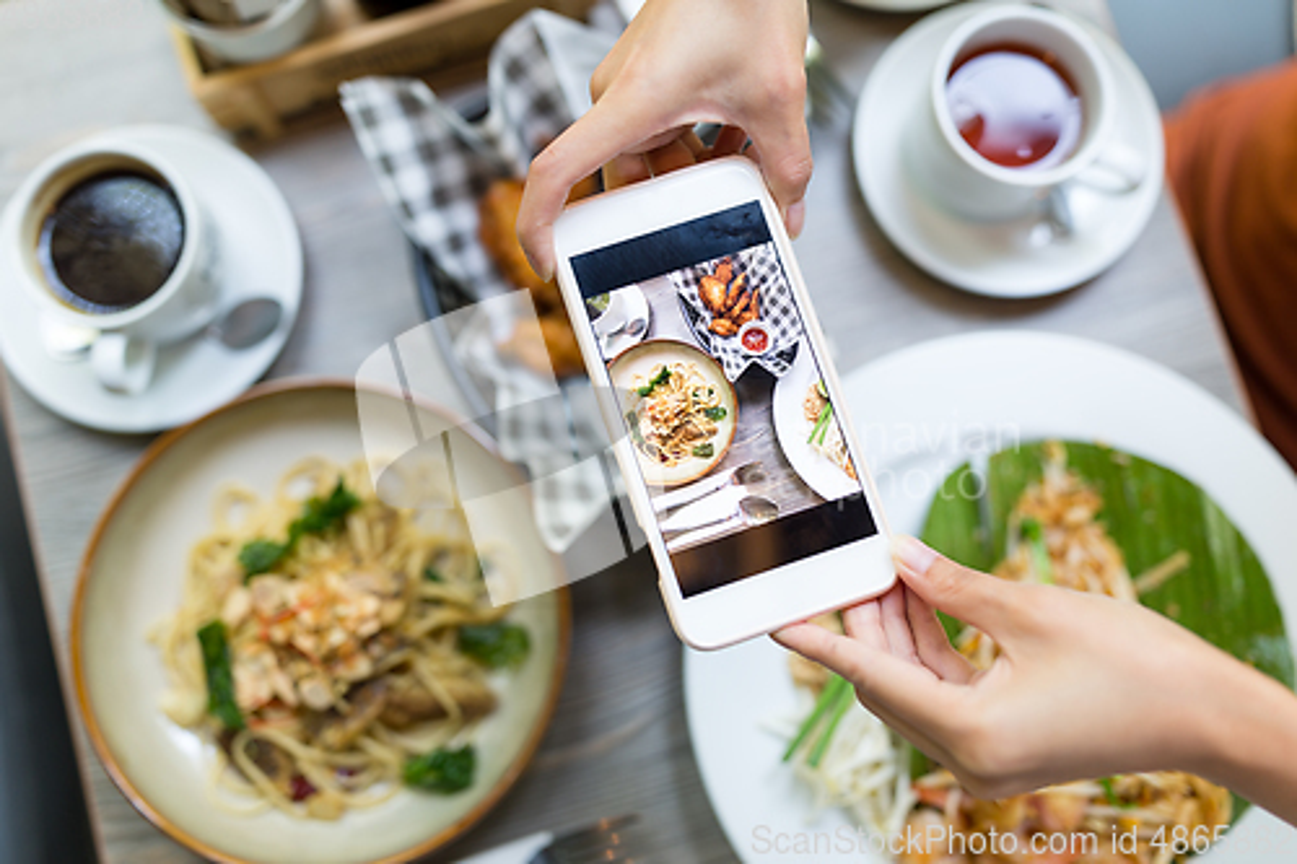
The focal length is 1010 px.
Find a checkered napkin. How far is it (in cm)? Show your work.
Pixel: (444, 229)
Edge pixels: (496, 42), (559, 551)
Span in pixels = √((559 - 496)² + (551 - 42)²) = 513 px
Actual span ≈ 22.2 cm
Distance from the camera = focal length · actual span / span in pixels = 1010 · 22.2 / 513 = 43.7 cm
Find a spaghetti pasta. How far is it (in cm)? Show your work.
Pixel: (333, 644)
Edge pixels: (299, 816), (364, 463)
Span in pixels = √((364 - 299)² + (816 - 463)²) = 359 px
Actual span ≈ 15.8 cm
Distance from the camera = focal length · actual span / span in pixels = 1010 · 15.8 / 359 = 44.5 cm
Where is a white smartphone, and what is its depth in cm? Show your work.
Pixel: (722, 403)
Edge pixels: (649, 180), (795, 621)
Span in pixels = √((795 - 649)² + (621 - 180)²) = 465 px
Actual span ≈ 15.5 cm
Distance from the camera = focal length · actual span / span in pixels = 1010 · 15.5 / 465 = 33.7 cm
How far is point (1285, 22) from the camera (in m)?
0.603
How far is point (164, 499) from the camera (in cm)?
44.8
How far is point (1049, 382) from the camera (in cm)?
44.3
